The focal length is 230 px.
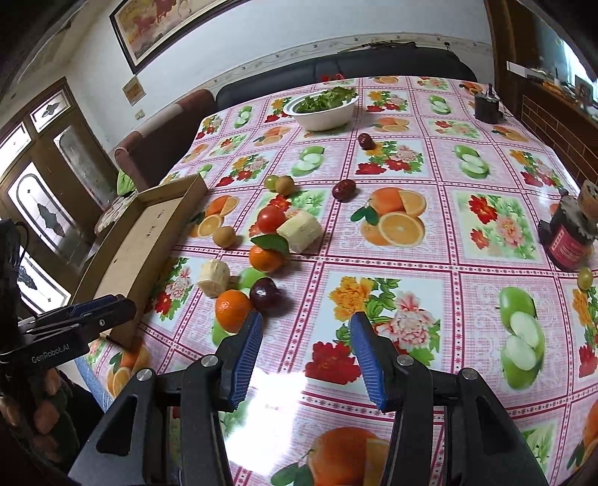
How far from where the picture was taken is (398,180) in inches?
10.04

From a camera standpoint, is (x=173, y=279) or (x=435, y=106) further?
(x=435, y=106)

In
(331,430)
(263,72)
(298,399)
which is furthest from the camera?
(263,72)

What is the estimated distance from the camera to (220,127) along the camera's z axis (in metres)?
0.544

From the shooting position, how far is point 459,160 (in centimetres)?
24.7

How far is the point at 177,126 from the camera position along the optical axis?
1.260 m

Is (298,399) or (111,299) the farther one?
(111,299)

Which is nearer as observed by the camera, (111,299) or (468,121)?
(111,299)

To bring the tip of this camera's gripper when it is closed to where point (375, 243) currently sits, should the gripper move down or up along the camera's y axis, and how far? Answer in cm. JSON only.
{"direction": "up", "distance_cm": 5.0}

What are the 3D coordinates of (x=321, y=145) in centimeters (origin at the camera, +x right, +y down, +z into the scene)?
(2.7, -18.7, 35.3)

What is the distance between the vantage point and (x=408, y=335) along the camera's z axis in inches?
5.81

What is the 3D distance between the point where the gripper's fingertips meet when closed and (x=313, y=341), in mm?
46

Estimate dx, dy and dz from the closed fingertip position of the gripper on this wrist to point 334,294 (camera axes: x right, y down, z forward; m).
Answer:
(0.023, -0.006, 0.058)

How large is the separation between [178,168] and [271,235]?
47.4cm

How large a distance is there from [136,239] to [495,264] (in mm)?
521

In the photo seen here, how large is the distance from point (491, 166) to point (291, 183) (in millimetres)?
283

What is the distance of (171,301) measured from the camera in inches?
9.20

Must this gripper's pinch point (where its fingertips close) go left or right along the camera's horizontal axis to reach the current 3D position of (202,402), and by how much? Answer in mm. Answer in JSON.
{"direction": "left", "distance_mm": 32}

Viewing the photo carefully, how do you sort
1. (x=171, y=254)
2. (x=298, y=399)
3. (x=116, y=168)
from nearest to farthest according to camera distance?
1. (x=298, y=399)
2. (x=171, y=254)
3. (x=116, y=168)

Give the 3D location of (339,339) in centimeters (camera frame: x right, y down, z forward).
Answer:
(2.6, 6.1, 16.2)

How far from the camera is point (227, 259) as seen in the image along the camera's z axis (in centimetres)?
25.1

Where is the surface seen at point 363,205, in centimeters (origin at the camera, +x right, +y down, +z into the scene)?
(6.3, -5.7, 24.3)

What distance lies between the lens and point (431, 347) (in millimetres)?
136

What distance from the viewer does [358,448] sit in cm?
10.6

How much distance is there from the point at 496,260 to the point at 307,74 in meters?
1.548

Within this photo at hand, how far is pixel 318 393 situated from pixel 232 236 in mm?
188

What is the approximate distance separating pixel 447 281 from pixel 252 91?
1.714m
